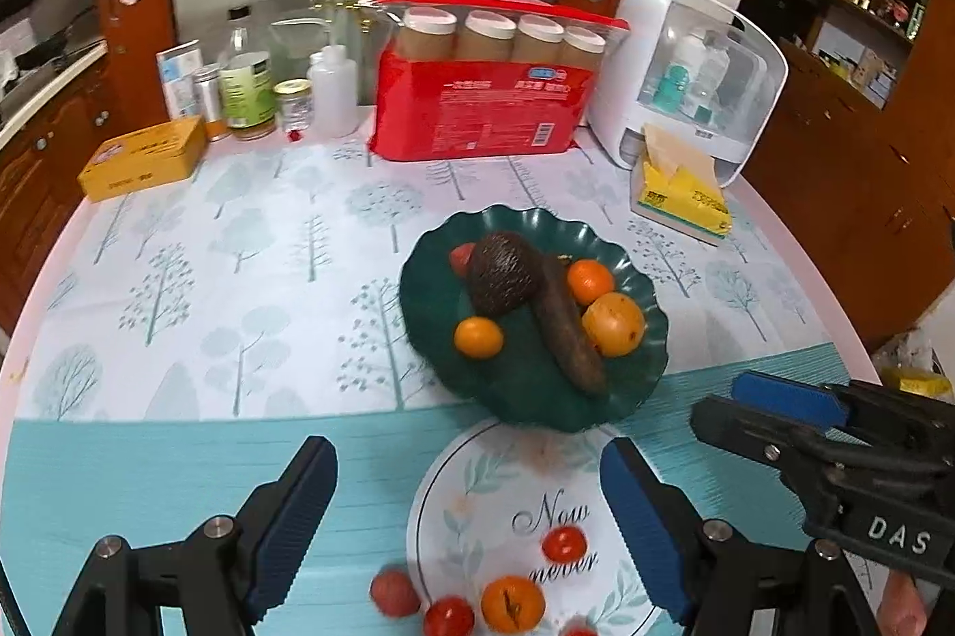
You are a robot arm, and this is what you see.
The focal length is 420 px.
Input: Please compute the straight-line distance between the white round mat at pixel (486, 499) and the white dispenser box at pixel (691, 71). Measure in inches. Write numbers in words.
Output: Twenty-five inches
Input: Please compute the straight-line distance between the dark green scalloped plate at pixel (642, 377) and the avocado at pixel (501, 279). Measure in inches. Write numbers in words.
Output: Six inches
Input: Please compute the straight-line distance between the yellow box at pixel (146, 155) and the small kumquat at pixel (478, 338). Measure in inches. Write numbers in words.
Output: Nineteen inches
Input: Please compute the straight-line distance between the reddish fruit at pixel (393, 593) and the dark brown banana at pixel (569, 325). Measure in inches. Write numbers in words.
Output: Nine inches
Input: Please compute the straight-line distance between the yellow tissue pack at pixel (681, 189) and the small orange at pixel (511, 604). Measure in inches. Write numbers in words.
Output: Nineteen inches
